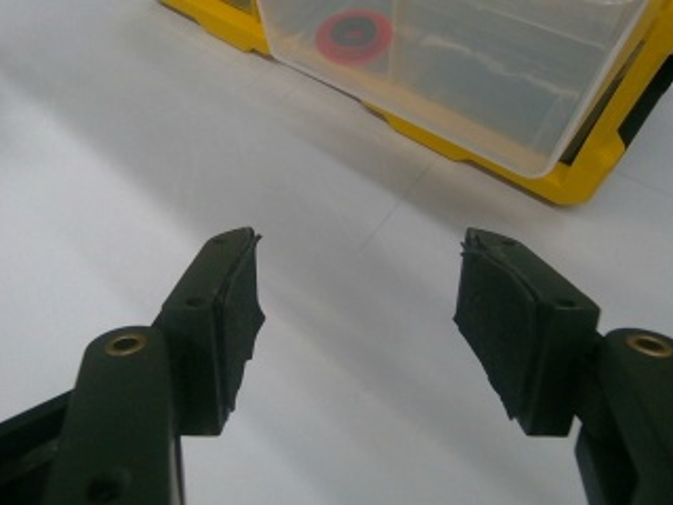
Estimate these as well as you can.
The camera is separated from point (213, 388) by 7.5 centimetres.
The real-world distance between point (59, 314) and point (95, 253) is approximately 4.1 centimetres.
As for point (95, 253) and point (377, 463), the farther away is point (95, 253).
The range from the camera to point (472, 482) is 20.7 centimetres.
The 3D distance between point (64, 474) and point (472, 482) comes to 20.0 centimetres.
